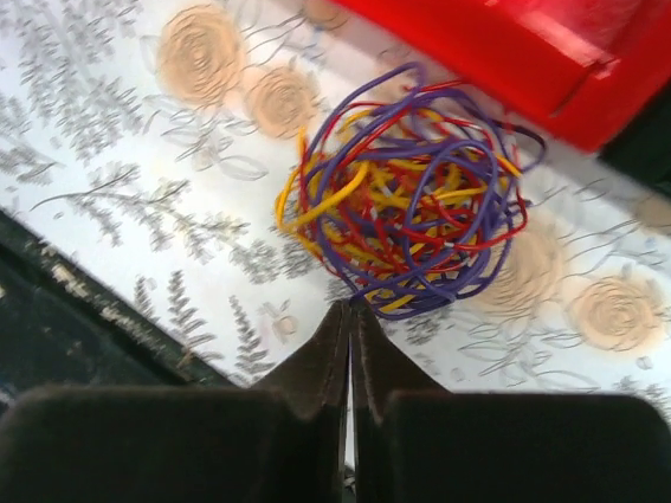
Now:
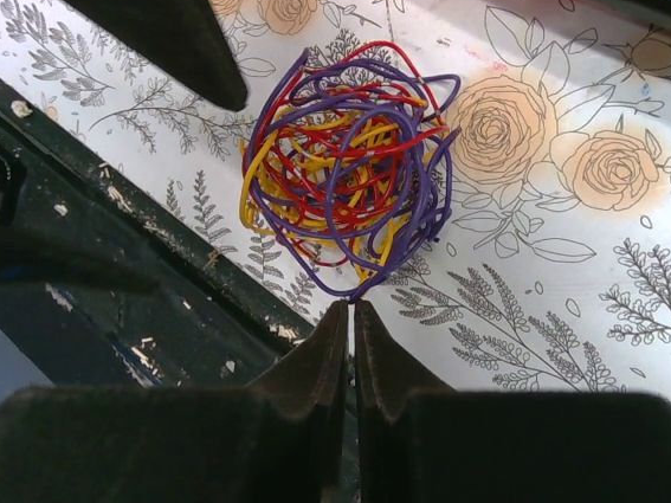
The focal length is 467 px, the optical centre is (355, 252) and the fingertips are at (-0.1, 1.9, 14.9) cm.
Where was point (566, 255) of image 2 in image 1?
[569, 387]
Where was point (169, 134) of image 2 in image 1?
[136, 228]
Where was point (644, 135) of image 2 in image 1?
[645, 285]
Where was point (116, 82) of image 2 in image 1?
[66, 160]
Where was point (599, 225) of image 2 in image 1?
[601, 363]
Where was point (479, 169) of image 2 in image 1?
[488, 301]
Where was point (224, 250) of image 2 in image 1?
[207, 357]
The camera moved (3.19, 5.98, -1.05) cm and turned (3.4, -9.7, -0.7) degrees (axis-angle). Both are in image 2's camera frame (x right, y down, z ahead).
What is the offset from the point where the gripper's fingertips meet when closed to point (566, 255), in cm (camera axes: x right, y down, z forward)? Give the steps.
In image 1: (569, 387)
Lens distortion: small
Corrected for the turn = (569, 387) rotated by (-3.4, 9.7, 0.7) degrees = (678, 437)
Parallax in y = 437 - 255 = 182 px
Pixels from centre = 437 - 252 = 185 px
Depth = (focal length × move down - pixels from centre × move ahead) / parallax = (467 × 5.98 - 185 × (-1.05)) / 182 = (2792.66 - (-194.25)) / 182 = 2986.91 / 182 = 16.4 cm
Right of the camera = (x - centre x) × depth / focal length = (566 - 355) × 16.4 / 467 = 7.4 cm
Down from the camera = (y - centre y) × depth / focal length = (255 - 252) × 16.4 / 467 = 0.1 cm
From the fingertips = (right, down, depth) - fingertips = (7.4, 0.1, 16.4) - (-0.1, 1.9, 14.9) = (7.5, -1.8, 1.5) cm
If I closed now, would that point be between the fingertips? no
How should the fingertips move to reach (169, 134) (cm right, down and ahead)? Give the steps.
In image 1: (136, 228)
Lens distortion: small
Corrected for the turn = (136, 228) rotated by (-3.4, 9.7, 0.7) degrees = (227, 254)
Parallax in y = 254 - 134 = 120 px
Pixels from centre = 254 - 252 = 2 px
Depth = (focal length × move down - pixels from centre × move ahead) / parallax = (467 × 5.98 - 2 × (-1.05)) / 120 = (2792.66 - (-2.1)) / 120 = 2794.76 / 120 = 23.3 cm
Right of the camera = (x - centre x) × depth / focal length = (169 - 355) × 23.3 / 467 = -9.3 cm
Down from the camera = (y - centre y) × depth / focal length = (134 - 252) × 23.3 / 467 = -5.9 cm
From the fingertips = (right, down, depth) - fingertips = (-9.3, -5.9, 23.3) - (-0.1, 1.9, 14.9) = (-9.2, -7.8, 8.4) cm
If I closed now, would that point be between the fingertips? no
